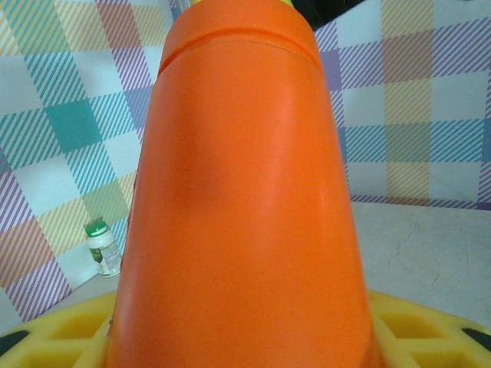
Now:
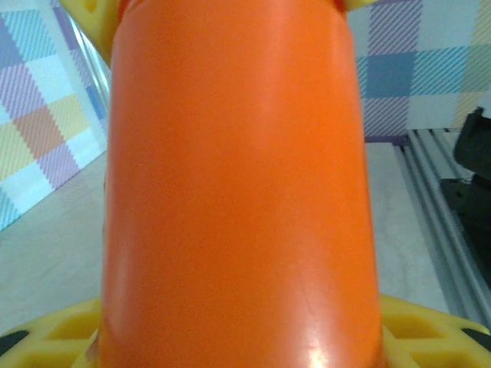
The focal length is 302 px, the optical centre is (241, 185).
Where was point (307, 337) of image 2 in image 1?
moved
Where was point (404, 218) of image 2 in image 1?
out of view
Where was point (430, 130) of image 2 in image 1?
out of view
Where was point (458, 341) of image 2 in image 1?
on the gripper
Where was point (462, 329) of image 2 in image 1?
on the gripper
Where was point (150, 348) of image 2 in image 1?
on the gripper
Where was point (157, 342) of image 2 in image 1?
on the gripper
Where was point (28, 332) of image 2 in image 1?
on the gripper
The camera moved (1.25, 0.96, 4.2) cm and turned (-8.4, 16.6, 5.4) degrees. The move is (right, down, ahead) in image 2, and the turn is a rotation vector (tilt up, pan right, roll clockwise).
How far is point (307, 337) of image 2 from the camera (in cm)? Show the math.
In image 1: it moved, so can't triangulate
Estimated depth ~ 4.8 cm
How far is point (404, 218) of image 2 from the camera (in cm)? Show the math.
In image 1: out of view, so can't triangulate
Estimated depth ~ 42.9 cm
